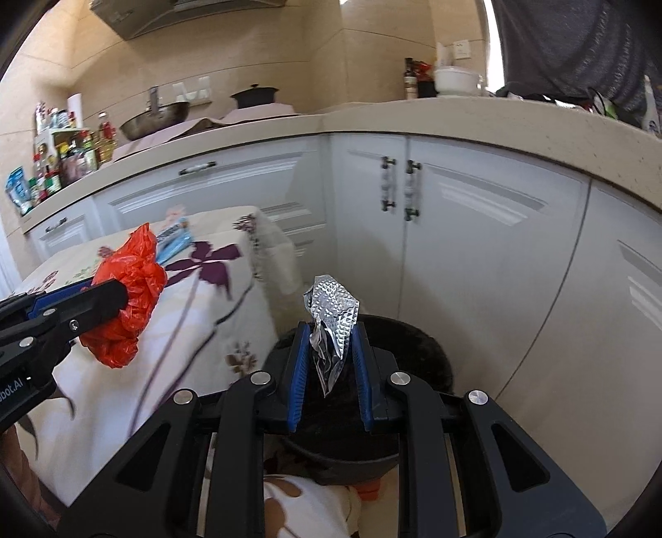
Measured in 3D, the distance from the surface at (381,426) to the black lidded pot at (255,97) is 106.4 centimeters.
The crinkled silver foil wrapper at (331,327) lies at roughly 12.2 centimeters from the camera.
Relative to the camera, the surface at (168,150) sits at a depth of 56.3 centimeters.
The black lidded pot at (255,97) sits 80.0 centimeters from the camera.
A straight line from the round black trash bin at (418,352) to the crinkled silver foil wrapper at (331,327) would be 31.2 centimeters long.
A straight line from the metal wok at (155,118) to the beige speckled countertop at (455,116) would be 92.7 centimeters long.
